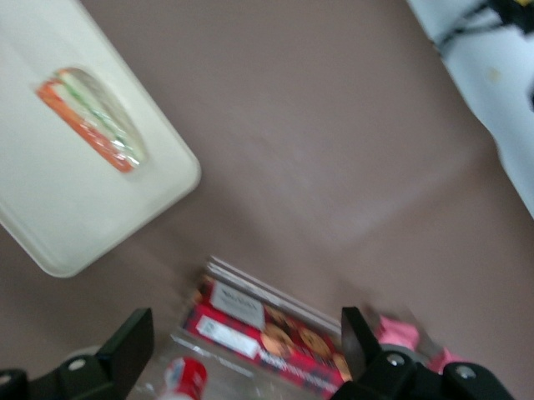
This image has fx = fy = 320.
| hand lateral shift for the biscuit box at pixel (267, 329) (centimeters; count right as positive) | 0.5 |
| the biscuit box at pixel (267, 329) approach depth from the fingertips (centimeters) | 22.6 |
